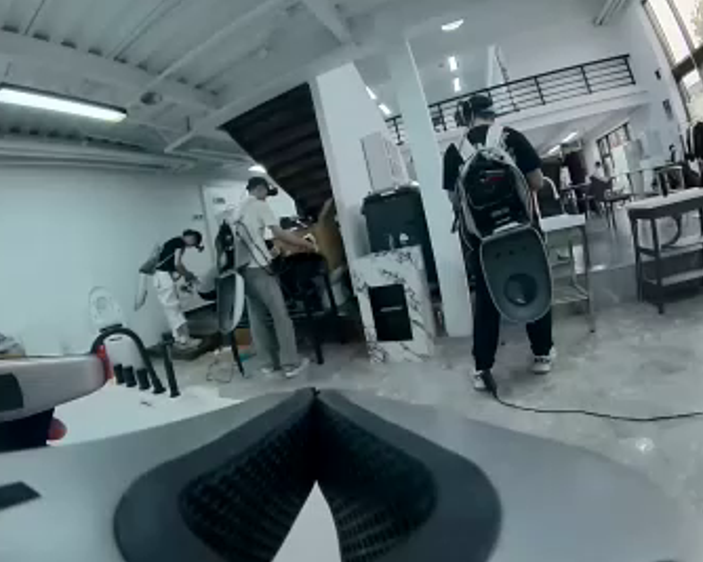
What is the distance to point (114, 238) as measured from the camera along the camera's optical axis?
4614mm

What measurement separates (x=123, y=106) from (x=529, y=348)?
597.1 centimetres

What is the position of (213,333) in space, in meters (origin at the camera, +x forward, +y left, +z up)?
(5.074, 2.278, -0.942)

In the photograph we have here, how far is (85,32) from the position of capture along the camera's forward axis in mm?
1975

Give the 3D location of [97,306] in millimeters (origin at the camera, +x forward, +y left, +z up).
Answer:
(4129, 3938, -550)

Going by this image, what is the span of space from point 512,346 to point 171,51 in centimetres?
514.9

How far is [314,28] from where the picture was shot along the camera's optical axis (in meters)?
3.290

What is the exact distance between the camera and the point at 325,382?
3.255 meters

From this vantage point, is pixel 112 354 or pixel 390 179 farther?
pixel 390 179

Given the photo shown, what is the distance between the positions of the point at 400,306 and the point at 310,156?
12.343 feet

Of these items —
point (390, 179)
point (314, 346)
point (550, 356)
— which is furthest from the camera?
point (390, 179)

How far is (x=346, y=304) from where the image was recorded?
449.3 centimetres

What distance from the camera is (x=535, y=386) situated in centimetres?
238.6

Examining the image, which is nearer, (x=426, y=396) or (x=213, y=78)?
(x=426, y=396)

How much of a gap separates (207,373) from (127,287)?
97.01 inches

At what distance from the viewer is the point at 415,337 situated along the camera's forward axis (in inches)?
132.10

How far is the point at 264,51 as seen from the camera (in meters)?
3.441

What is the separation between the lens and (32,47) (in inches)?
65.90

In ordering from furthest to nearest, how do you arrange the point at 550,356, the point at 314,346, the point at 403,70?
1. the point at 314,346
2. the point at 403,70
3. the point at 550,356

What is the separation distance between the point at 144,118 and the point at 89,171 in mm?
1425

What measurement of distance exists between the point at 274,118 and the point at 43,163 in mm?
3975

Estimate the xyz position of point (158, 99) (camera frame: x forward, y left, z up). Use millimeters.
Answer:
(3095, 2378, 2218)

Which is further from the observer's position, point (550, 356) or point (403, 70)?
point (403, 70)
